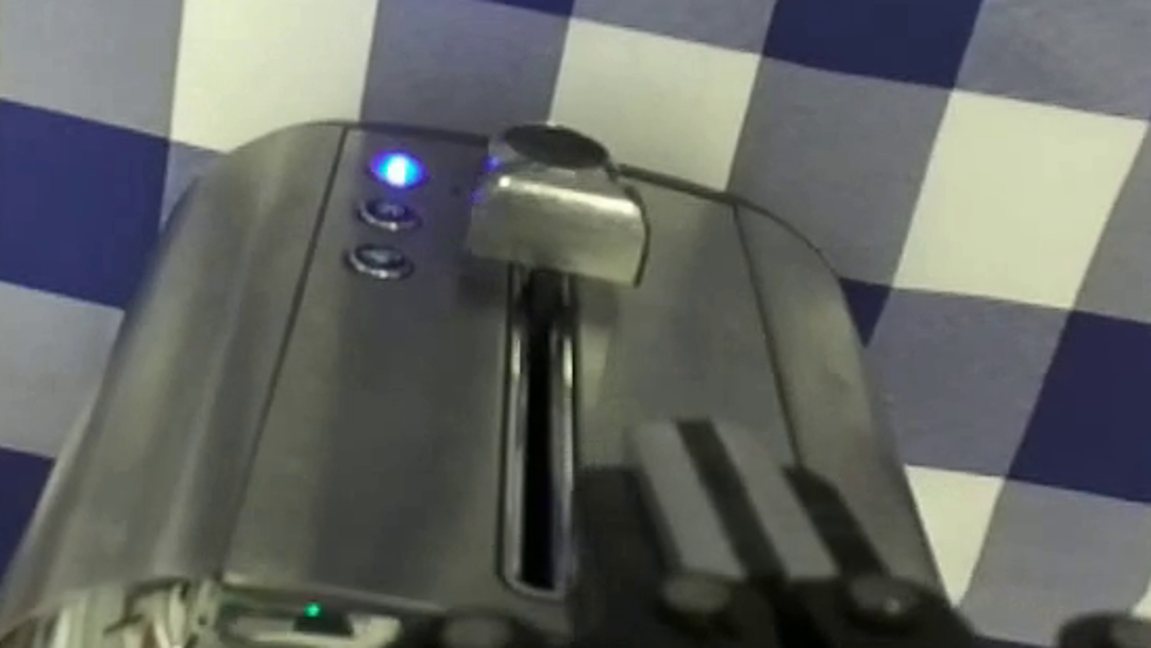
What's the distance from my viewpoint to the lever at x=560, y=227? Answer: I'd estimate 27.1 cm.
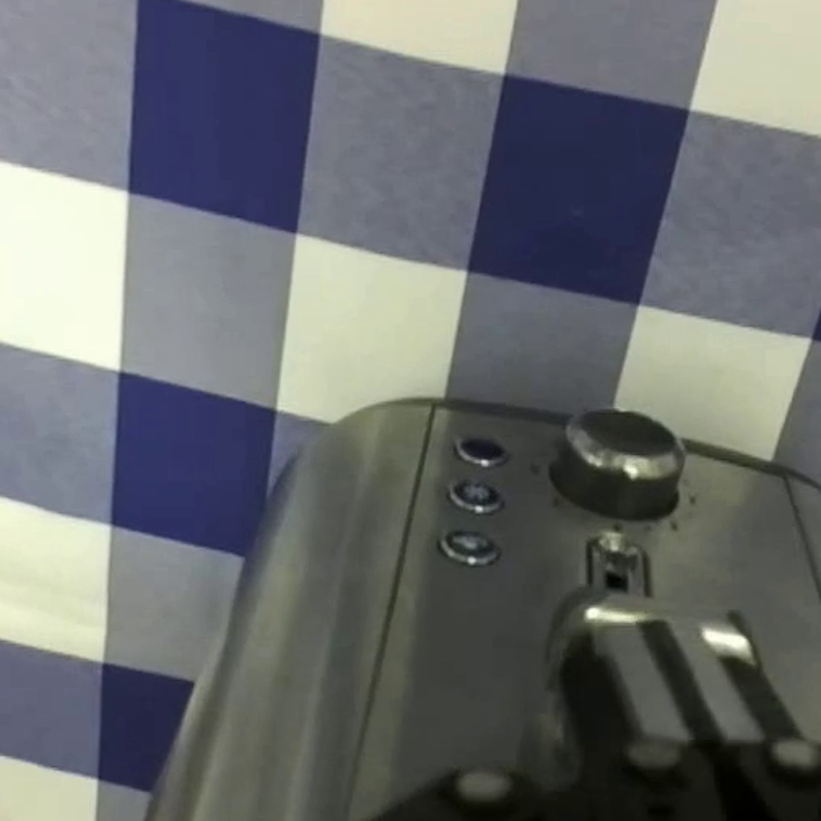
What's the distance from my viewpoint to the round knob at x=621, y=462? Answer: I'd estimate 23.4 cm.
